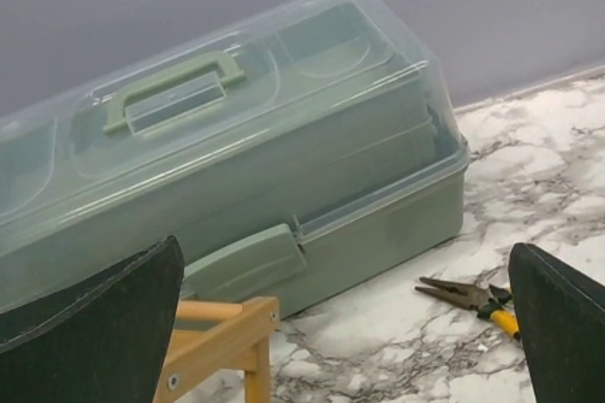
Query: Question for the scene: gripper goes 4in ahead in its facing direction — is the toolbox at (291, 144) still beyond it?
(A) No (B) Yes
Result: (B) Yes
Query: Find the left/right offset of the toolbox relative to the tips of the gripper.
(A) right 2in (B) left 2in
Result: (B) left 2in
